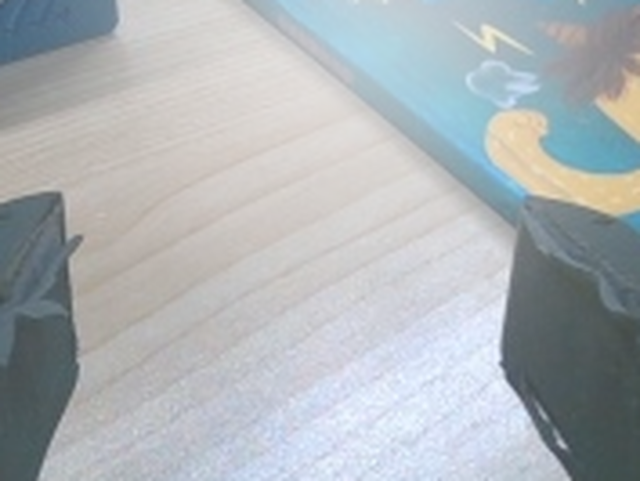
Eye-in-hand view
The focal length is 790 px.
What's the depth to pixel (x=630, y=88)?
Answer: 7.6 inches
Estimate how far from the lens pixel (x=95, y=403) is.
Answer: 5.2 inches
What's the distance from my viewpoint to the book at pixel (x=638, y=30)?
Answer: 8.2 inches
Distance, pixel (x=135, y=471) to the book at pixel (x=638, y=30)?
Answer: 6.5 inches
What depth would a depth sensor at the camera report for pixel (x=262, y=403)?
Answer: 5.3 inches
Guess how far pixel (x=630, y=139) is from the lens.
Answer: 7.1 inches
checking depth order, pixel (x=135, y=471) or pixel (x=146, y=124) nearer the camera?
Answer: pixel (x=135, y=471)
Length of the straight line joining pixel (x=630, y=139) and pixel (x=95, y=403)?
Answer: 5.0 inches
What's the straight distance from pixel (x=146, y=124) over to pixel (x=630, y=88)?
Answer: 4.5 inches
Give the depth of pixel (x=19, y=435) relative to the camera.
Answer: 3.2 inches
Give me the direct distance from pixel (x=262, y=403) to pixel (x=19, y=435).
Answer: 2.4 inches
